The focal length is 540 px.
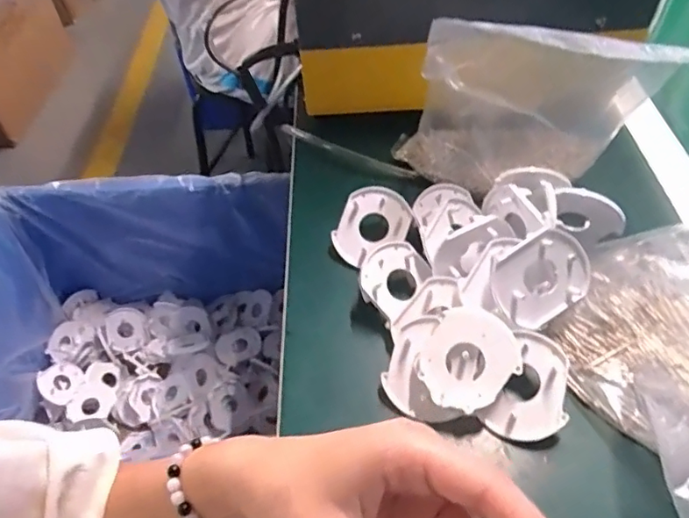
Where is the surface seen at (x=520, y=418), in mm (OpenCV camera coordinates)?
(116, 105, 357)

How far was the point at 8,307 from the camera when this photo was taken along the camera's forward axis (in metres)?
0.783

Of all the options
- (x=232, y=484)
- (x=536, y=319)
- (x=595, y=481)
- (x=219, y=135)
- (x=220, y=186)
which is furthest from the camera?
(x=219, y=135)

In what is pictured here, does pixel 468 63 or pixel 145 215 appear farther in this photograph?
pixel 145 215

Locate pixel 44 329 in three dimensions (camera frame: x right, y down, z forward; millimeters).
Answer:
(-475, 112, 858)

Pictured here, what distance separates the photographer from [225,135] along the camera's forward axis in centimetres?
177.1

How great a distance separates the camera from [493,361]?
364 millimetres

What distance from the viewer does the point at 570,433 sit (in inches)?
14.14

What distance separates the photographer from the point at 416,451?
18.8 cm

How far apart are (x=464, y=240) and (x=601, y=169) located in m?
0.219

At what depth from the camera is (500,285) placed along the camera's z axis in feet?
1.248

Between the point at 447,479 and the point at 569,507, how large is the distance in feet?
0.661

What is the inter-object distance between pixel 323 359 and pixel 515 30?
0.276 metres

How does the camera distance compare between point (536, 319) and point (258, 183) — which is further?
point (258, 183)

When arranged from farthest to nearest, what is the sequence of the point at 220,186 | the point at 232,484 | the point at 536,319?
the point at 220,186, the point at 536,319, the point at 232,484

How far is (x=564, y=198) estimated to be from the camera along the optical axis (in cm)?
42.5

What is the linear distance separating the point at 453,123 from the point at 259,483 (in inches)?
15.70

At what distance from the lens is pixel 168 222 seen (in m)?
0.811

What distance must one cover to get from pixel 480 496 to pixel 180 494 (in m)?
0.139

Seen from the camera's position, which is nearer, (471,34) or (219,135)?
(471,34)

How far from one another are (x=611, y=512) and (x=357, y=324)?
0.210 meters

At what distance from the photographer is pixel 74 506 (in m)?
0.277

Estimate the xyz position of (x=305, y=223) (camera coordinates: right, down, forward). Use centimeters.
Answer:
(-3.7, -3.3, 51.0)
